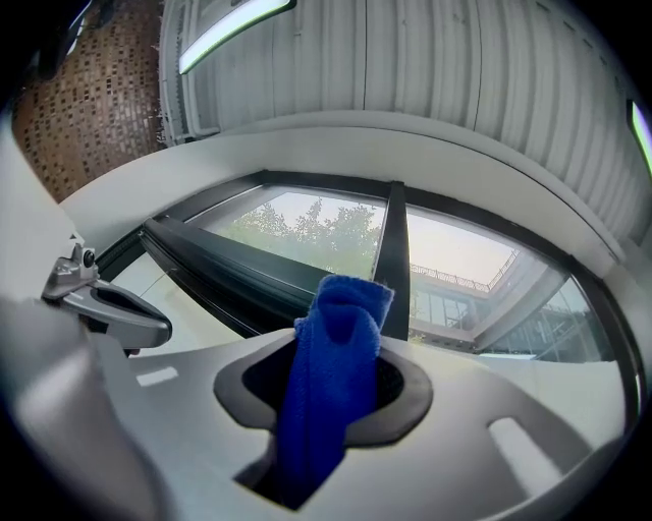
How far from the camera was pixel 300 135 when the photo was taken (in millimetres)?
814

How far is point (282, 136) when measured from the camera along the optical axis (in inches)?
33.47

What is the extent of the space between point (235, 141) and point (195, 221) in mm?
565

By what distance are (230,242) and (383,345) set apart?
350 millimetres

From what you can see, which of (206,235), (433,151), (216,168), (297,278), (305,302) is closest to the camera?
(305,302)

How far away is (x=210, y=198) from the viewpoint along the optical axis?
2.358 feet

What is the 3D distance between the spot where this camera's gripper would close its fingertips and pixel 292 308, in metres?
0.082

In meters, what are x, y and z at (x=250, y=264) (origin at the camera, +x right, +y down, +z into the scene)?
(-0.124, 0.012, 0.239)

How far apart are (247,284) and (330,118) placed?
101.1 cm

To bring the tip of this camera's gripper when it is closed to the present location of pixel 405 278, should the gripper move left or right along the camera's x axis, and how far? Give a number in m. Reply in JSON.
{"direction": "right", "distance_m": 0.136}

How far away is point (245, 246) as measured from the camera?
30.2cm

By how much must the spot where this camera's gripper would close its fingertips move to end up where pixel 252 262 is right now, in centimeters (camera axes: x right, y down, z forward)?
(-11.7, -4.5, 14.0)

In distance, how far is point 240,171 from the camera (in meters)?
0.882

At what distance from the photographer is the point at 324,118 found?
28.90 inches

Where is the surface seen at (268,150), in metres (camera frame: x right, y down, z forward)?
(-0.409, -0.773, 0.941)

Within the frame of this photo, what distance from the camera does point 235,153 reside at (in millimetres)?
793

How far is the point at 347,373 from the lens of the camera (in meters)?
0.063

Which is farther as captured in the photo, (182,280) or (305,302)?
(182,280)

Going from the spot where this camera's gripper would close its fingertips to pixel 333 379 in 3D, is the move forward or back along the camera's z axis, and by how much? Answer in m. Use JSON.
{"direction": "back", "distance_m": 0.045}

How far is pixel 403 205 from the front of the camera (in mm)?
486

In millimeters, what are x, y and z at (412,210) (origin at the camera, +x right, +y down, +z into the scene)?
(471, -255, 750)

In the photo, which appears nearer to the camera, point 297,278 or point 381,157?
point 297,278

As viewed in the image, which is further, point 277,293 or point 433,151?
point 433,151

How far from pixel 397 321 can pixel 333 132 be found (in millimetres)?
979

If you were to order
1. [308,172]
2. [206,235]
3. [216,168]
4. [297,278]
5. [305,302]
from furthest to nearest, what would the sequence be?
[308,172], [216,168], [206,235], [297,278], [305,302]

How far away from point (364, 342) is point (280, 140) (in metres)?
1.196

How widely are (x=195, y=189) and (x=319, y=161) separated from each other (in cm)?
74.6
